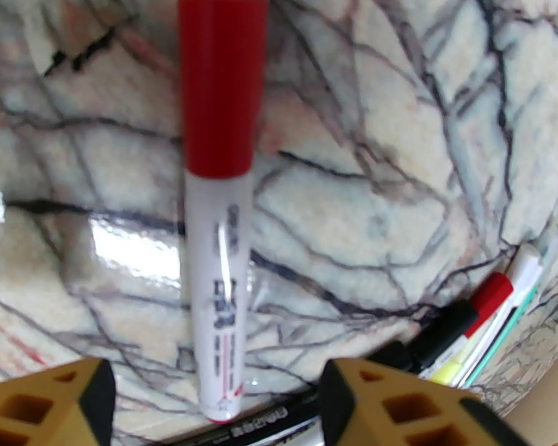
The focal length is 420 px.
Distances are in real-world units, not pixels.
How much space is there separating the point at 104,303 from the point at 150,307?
0.55 inches

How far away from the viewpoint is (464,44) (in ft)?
0.374

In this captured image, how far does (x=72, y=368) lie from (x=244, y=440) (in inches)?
4.46

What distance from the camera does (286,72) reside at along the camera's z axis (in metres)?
0.095

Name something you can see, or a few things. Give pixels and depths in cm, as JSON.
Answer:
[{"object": "white pen", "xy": [219, 289], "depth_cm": 10.4}, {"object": "red pen cap", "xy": [222, 86], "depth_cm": 7.5}]

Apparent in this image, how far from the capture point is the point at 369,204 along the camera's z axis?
0.130m

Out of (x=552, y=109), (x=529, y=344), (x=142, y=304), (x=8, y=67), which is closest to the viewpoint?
(x=8, y=67)

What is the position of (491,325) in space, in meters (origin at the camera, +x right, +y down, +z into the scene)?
(0.131, 0.065, 0.218)

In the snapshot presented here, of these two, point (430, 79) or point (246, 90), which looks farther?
point (430, 79)

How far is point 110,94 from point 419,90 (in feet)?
0.288

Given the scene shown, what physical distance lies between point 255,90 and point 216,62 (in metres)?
0.011

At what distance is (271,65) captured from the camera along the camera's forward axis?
93 mm

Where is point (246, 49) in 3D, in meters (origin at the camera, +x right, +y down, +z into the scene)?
(-0.006, -0.033, 0.073)

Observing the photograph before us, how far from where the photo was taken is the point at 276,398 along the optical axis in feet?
0.575

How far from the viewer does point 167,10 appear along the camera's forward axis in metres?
0.076

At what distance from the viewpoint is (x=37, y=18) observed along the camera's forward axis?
65 millimetres

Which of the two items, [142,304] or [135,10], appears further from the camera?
[142,304]

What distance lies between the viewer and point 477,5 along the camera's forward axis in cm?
10.9
